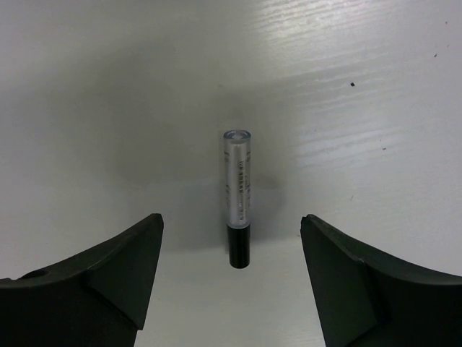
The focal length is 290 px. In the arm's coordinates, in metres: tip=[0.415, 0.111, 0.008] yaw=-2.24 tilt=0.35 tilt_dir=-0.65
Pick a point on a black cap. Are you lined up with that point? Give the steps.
Black cap: pixel (238, 236)
Where the gripper would land: (231, 200)
Offset right in the picture ≈ 0.003 m
Offset up in the picture ≈ -0.025 m
Picture right, in the arm's axes = (cos(yaw), sin(yaw)) = (cos(-2.24), sin(-2.24)) = (-0.620, -0.784)
Picture up, in the arm's axes = (-sin(yaw), cos(yaw)) = (0.784, -0.620)
Move = offset right · picture right + offset up · picture up = 0.003 · (-0.620, -0.784) + (-0.025) · (0.784, -0.620) = (-0.021, 0.013) m
New position = tip + move = (0.415, 0.111) + (-0.021, 0.013) = (0.394, 0.124) m
Length of the move = √((-0.021)² + 0.013²) = 0.025 m
Lined up (within 0.02 m)? 0.025 ≥ 0.02, so no
